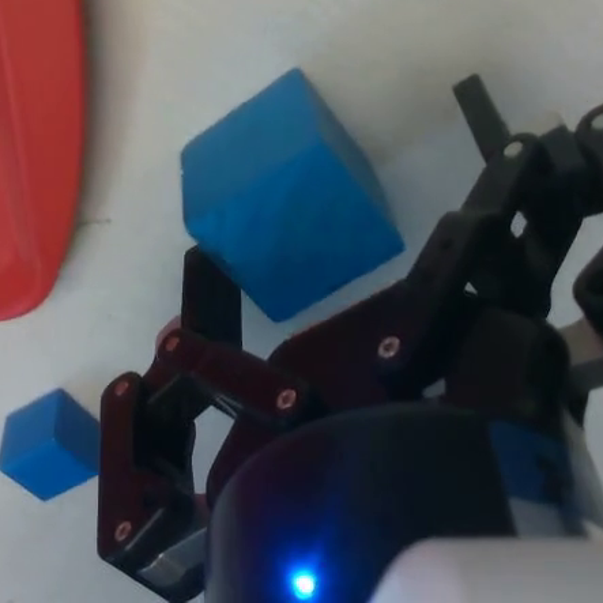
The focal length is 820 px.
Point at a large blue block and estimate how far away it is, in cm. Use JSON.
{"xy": [289, 193], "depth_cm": 23.8}
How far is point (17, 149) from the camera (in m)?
0.247
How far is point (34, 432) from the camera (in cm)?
33.6
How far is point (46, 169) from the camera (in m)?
0.251
